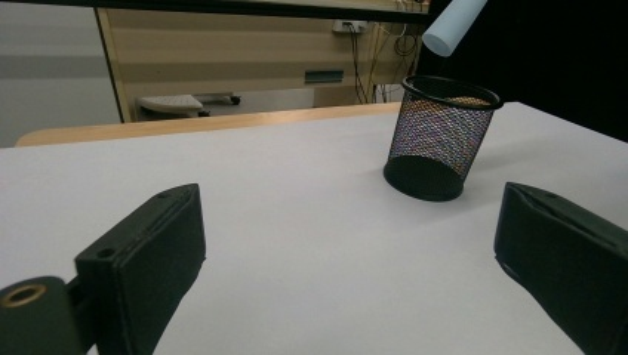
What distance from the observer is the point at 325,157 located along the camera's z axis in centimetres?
36.3

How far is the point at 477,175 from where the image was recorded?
363mm

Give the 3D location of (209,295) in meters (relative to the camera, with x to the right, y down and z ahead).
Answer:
(-0.064, 0.072, 0.196)

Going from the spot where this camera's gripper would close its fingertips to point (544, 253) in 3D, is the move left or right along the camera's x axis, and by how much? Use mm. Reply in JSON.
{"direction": "right", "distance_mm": 45}

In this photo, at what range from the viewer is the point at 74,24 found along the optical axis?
104.2 cm

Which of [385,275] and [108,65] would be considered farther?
[108,65]

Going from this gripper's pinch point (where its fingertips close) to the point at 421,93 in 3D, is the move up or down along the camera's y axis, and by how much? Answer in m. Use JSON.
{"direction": "up", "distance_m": 0.078}

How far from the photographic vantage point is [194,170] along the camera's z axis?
315 mm

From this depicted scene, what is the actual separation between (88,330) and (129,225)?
2.1 cm

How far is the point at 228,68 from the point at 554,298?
145.1cm

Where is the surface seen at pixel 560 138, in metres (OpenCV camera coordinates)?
(0.379, -0.061, 0.491)

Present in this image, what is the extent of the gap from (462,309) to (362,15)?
1197mm

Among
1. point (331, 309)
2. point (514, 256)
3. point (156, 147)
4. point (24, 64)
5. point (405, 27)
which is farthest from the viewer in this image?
point (405, 27)

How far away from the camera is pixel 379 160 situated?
0.37m

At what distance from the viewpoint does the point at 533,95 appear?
0.94m

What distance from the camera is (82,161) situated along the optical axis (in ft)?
1.01

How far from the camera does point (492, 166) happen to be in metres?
0.39

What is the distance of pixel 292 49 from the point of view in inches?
56.76

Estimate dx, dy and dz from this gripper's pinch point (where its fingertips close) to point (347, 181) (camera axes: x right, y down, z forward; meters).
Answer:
(0.023, -0.004, 0.210)

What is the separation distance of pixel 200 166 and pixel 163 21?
1104 millimetres

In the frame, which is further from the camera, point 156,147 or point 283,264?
point 156,147

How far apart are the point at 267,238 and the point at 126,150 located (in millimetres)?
201

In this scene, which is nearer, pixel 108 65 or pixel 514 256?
pixel 514 256

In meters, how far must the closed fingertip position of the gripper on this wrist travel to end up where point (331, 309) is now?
0.11

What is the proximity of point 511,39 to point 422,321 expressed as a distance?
3.666 feet

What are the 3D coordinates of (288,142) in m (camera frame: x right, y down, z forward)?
(-0.032, -0.042, 0.388)

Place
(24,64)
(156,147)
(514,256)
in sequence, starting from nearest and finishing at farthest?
1. (514,256)
2. (156,147)
3. (24,64)
